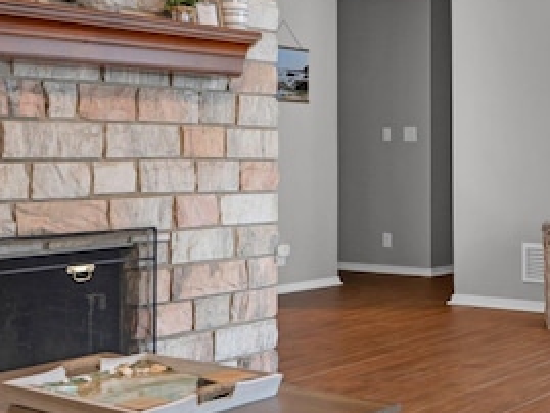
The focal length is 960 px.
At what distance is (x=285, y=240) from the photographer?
7.35m

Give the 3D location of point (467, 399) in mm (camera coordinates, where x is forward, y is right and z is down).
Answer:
(3848, 783, 792)

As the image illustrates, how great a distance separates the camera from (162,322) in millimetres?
3932

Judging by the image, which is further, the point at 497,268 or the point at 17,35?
the point at 497,268

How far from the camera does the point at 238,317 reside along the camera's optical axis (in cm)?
423

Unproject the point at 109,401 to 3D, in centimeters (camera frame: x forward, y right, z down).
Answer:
(197, -32, 39)

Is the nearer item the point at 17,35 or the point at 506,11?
the point at 17,35

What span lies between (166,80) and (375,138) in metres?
4.45

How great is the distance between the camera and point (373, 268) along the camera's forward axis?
831cm

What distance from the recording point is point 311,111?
7.54 meters

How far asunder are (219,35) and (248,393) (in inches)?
82.6

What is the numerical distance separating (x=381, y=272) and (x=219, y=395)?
629cm

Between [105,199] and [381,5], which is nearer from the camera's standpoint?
[105,199]

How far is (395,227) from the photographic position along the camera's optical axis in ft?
26.6

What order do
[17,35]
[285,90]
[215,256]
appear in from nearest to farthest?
1. [17,35]
2. [215,256]
3. [285,90]

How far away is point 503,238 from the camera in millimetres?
6224

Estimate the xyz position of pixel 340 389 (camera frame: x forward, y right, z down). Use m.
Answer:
(4.11, 0.28, 0.79)

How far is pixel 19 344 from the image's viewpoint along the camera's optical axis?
355 centimetres

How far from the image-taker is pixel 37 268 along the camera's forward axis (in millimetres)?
3583

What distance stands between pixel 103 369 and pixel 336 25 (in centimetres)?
587

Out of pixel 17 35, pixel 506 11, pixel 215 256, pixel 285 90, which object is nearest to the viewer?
pixel 17 35

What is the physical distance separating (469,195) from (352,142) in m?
2.13

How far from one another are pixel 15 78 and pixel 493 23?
143 inches
